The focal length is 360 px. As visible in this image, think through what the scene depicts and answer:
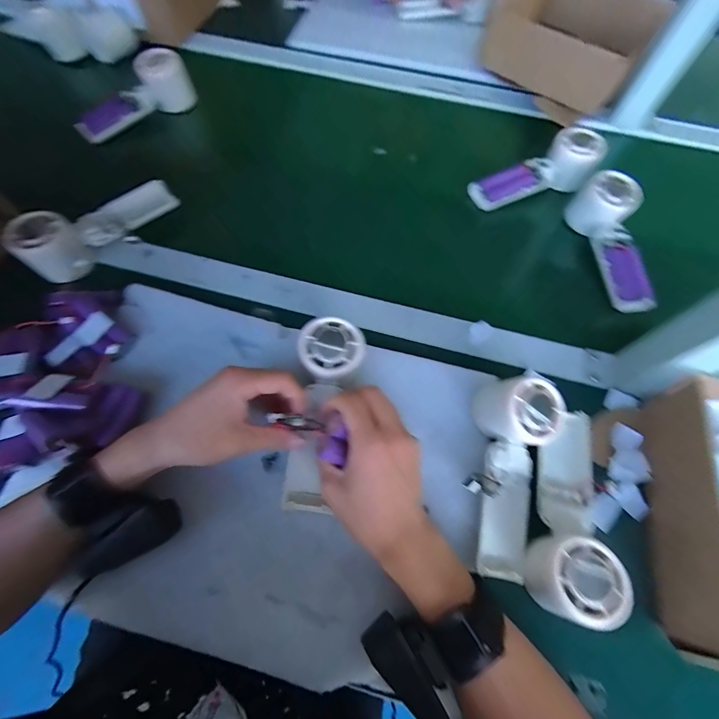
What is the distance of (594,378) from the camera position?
0.372 metres

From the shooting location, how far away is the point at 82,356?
34.1 cm

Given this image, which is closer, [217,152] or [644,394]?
[644,394]

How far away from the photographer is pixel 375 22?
64.2 centimetres

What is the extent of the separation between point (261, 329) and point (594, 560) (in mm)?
351

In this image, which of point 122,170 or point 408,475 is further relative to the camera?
point 122,170

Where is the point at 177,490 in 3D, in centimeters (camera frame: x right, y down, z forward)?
(-15.1, 10.9, 29.6)

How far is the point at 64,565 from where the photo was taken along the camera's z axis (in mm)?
267

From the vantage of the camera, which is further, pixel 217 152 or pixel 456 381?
pixel 217 152

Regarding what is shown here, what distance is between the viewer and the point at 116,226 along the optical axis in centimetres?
39.0

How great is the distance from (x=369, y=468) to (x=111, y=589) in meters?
0.222

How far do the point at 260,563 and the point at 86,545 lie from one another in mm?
130

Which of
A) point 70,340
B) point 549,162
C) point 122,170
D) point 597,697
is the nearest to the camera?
point 597,697

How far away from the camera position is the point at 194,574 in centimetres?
27.5

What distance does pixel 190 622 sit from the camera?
270 mm

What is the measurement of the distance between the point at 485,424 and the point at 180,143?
0.644 metres

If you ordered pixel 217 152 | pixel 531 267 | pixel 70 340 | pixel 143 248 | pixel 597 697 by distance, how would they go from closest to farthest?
pixel 597 697 → pixel 70 340 → pixel 143 248 → pixel 217 152 → pixel 531 267

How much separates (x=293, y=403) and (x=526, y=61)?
0.615m

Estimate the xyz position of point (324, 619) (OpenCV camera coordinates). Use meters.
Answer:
(-0.027, 0.202, 0.277)

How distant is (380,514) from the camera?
25.9 centimetres

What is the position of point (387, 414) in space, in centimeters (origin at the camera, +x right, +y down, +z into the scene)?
(2.2, 4.2, 27.4)

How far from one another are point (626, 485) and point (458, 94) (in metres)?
0.636

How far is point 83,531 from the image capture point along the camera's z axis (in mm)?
267
